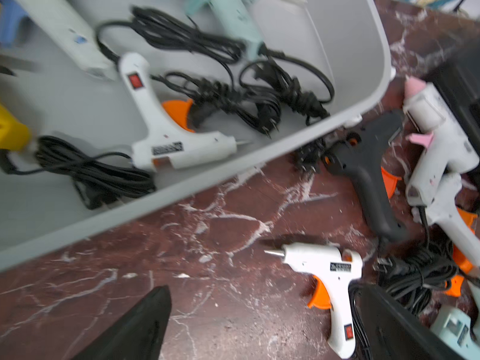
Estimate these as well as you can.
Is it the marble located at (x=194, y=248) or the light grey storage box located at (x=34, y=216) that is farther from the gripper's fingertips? the light grey storage box
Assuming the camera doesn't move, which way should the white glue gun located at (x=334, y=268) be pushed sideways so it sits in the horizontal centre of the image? left
